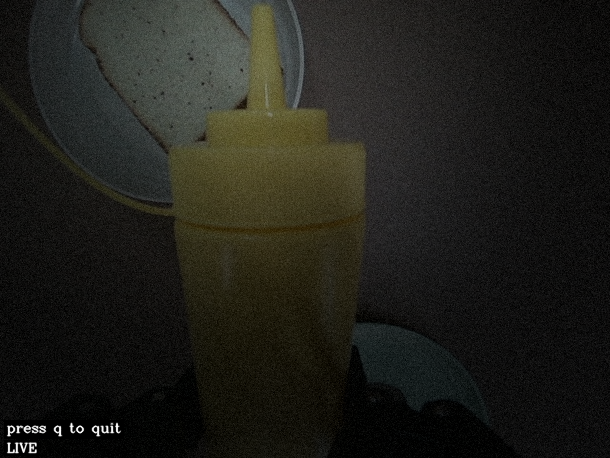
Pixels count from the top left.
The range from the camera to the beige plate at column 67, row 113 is 0.28 m.
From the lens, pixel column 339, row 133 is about 0.29 m away.
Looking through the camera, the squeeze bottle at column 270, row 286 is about 0.10 m away.
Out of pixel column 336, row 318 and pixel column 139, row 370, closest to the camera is pixel column 336, row 318.
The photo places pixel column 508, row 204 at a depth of 0.30 m.
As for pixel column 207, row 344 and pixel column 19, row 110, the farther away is pixel column 19, row 110.
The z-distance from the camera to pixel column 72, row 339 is 0.31 m.
